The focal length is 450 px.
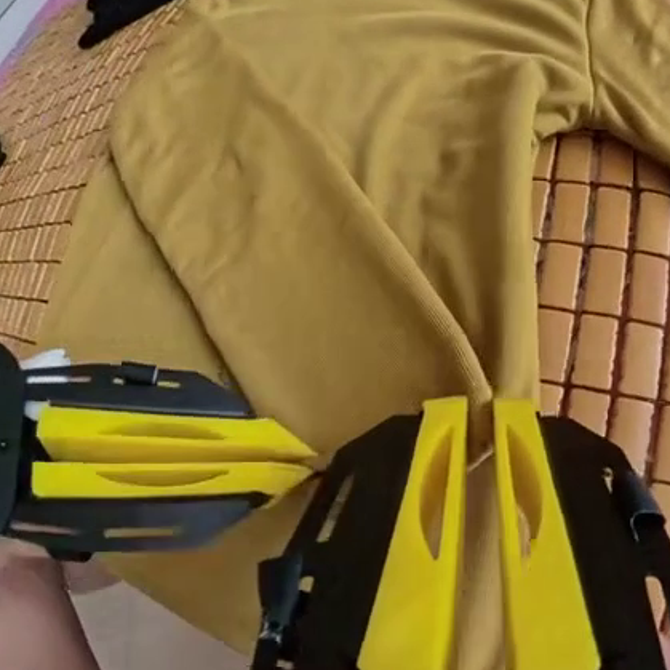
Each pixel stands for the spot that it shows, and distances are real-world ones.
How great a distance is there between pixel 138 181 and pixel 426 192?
24.5 centimetres

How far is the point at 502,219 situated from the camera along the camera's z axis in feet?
0.691

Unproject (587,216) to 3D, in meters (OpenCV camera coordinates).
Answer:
(0.136, -0.071, 0.219)

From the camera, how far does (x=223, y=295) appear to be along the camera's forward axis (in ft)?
0.929

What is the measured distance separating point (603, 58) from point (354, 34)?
0.197 meters

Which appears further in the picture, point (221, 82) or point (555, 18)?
point (221, 82)

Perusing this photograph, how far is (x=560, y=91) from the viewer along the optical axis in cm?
23.1

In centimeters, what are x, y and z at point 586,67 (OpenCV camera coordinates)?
(14.8, -18.4, 23.7)

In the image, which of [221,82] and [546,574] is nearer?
[546,574]

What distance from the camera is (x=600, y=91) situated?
226 millimetres

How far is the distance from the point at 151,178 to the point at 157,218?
0.047m

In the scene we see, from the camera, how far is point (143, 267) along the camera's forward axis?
0.334 meters

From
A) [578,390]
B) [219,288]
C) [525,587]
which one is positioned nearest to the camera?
[525,587]

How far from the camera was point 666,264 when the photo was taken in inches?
7.57

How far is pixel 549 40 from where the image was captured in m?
0.259

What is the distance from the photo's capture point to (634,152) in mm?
217

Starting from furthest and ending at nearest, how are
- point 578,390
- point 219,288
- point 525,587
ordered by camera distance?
point 219,288
point 578,390
point 525,587

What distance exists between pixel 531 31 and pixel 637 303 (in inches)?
8.78

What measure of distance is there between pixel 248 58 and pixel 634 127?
31.8 cm

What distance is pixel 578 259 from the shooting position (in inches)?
8.43

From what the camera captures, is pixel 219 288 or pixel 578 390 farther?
pixel 219 288

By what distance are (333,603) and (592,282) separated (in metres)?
0.209

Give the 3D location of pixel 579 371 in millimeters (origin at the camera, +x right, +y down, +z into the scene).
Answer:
(120, 16, 197)
